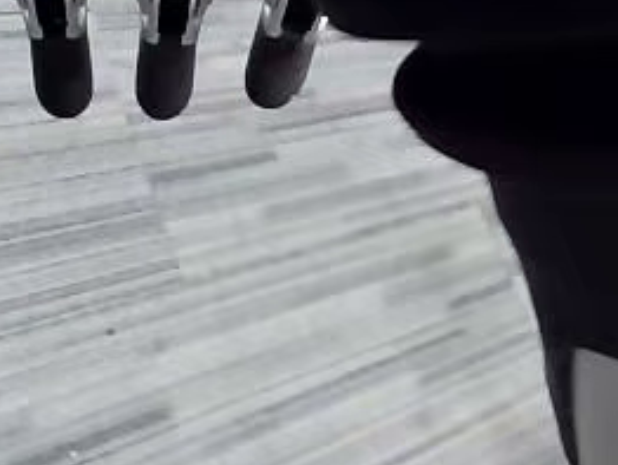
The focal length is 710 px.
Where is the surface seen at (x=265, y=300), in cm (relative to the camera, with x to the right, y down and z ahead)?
(-5.2, 7.5, 78.9)

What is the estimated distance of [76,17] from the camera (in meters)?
0.146

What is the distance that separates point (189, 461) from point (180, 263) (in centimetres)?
19.6

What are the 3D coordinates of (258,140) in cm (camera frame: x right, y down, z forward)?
(-6.4, -11.1, 84.6)

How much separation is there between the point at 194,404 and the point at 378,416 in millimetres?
236

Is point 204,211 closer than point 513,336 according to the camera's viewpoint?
Yes

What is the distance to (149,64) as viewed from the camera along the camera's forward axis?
155 mm

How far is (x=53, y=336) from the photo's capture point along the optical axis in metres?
0.632

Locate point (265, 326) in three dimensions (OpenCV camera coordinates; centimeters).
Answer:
(-5.1, 10.2, 77.9)

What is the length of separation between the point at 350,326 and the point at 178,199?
25.5cm

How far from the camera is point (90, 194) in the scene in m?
0.694

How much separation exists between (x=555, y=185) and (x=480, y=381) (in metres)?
0.930

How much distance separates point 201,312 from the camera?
2.412 ft

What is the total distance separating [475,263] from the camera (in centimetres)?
101.6

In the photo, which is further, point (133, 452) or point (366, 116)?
point (366, 116)

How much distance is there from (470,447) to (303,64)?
0.833 meters

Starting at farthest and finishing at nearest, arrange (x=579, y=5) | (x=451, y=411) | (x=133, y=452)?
(x=451, y=411) → (x=133, y=452) → (x=579, y=5)

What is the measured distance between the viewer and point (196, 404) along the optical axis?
2.308ft

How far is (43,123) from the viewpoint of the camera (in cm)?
68.2

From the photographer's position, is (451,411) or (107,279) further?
(451,411)

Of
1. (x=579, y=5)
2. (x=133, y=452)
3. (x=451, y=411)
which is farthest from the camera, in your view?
(x=451, y=411)

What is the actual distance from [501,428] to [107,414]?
527 mm

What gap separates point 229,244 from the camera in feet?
2.561
